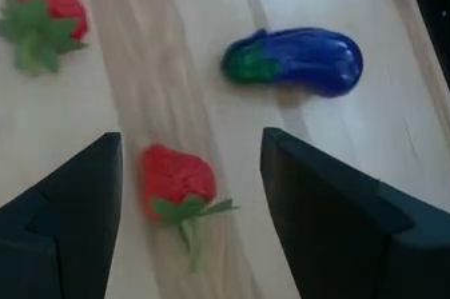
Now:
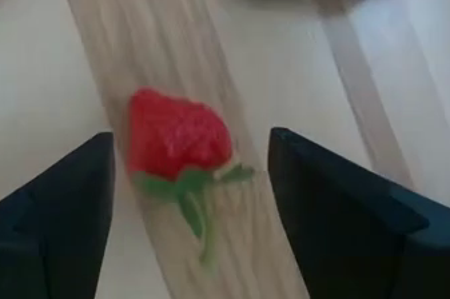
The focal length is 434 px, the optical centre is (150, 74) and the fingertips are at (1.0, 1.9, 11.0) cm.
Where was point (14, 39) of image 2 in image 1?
[70, 99]
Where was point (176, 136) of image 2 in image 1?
[181, 176]
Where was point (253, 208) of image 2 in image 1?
[225, 245]
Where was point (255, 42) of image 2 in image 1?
[234, 120]
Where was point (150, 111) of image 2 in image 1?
[159, 159]
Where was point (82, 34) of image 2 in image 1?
[115, 101]
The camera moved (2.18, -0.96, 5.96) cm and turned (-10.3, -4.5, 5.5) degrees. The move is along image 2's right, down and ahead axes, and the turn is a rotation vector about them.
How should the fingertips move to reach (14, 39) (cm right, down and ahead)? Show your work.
Match in image 1: (70, 99)
Lens distortion: small
Corrected for the turn = (70, 99) rotated by (10.3, 4.5, -5.5) degrees = (104, 27)
Shift in x = 104 − 14 = 90 px
Pixels from centre = 104 − 150 = -46 px
Depth = (focal length × move right − pixels from centre × move ahead) / shift = (434 × 2.18 − (-46) × 5.96) / 90 = (946.12 − (-274.16)) / 90 = 1220.28 / 90 = 13.6 cm
Right of the camera = (x − centre x) × depth / focal length = (14 − 150) × 13.6 / 434 = -4.3 cm
Down from the camera = (y − centre y) × depth / focal length = (39 − 74) × 13.6 / 434 = -1.1 cm
From the fingertips = (right, down, depth) − fingertips = (-4.3, -1.1, 13.6) − (1.0, 1.9, 11.0) = (-5.3, -3.0, 2.6) cm
Is that point where the fingertips would close? no
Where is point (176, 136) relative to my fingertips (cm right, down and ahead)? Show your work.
Match in image 1: (181, 176)
Lens distortion: small
Corrected for the turn = (181, 176) rotated by (10.3, 4.5, -5.5) degrees = (220, 92)
Shift in x = 220 − 176 = 44 px
Pixels from centre = 220 − 150 = 70 px
Depth = (focal length × move right − pixels from centre × move ahead) / shift = (434 × 2.18 − 70 × 5.96) / 44 = (946.12 − 417.2) / 44 = 528.92 / 44 = 12.0 cm
Right of the camera = (x − centre x) × depth / focal length = (176 − 150) × 12.0 / 434 = 0.7 cm
Down from the camera = (y − centre y) × depth / focal length = (136 − 74) × 12.0 / 434 = 1.7 cm
From the fingertips = (right, down, depth) − fingertips = (0.7, 1.7, 12.0) − (1.0, 1.9, 11.0) = (-0.3, -0.2, 1.0) cm
Is that point where the fingertips would close? maybe
